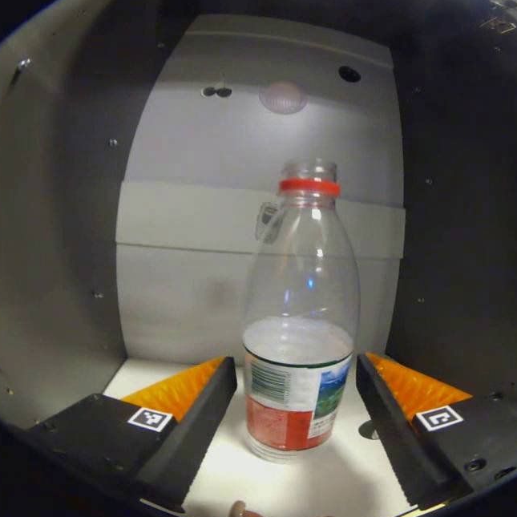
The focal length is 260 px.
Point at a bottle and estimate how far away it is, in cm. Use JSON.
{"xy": [301, 304], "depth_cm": 11.3}
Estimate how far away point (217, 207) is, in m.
0.27
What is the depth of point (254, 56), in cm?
28.1
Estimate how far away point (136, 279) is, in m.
0.25
